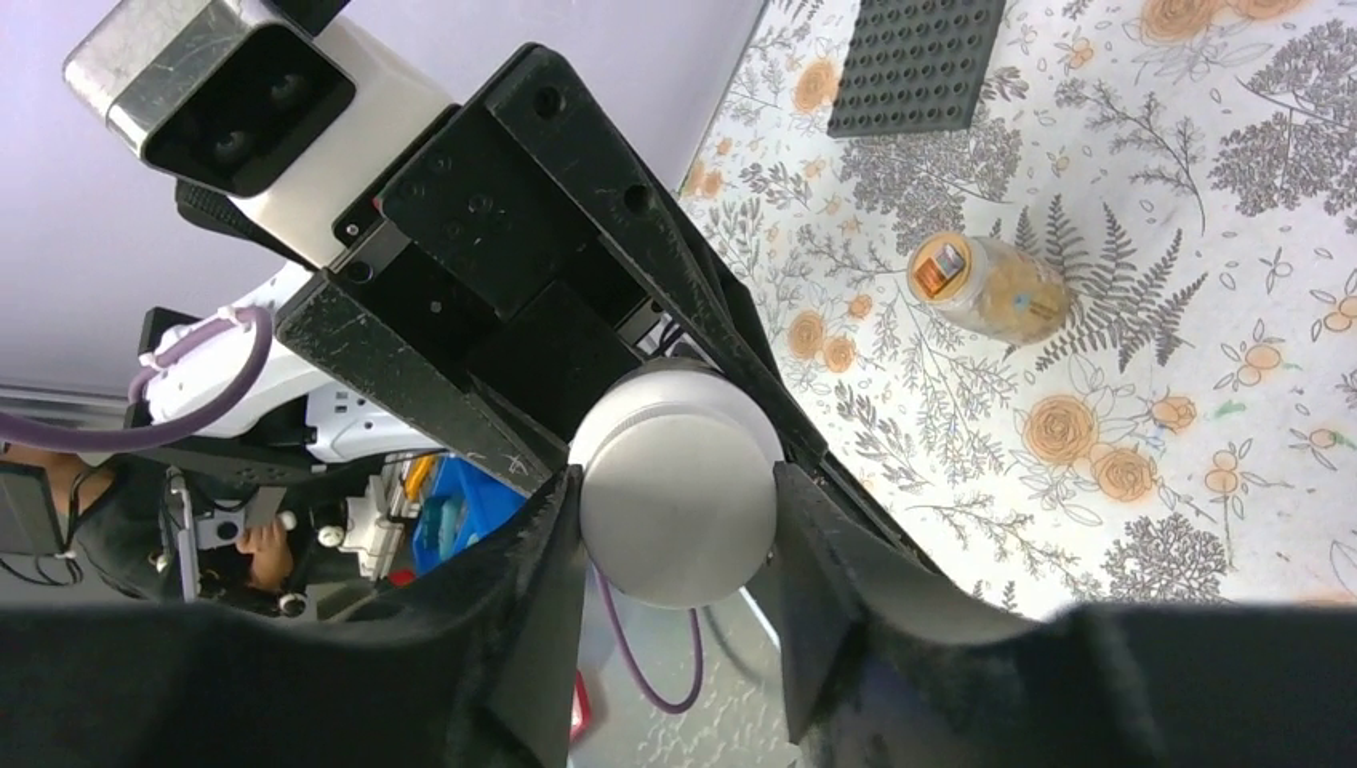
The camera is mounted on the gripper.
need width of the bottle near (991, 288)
Just about 4.8 cm.

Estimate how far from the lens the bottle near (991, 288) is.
I'd estimate 35.3 cm.

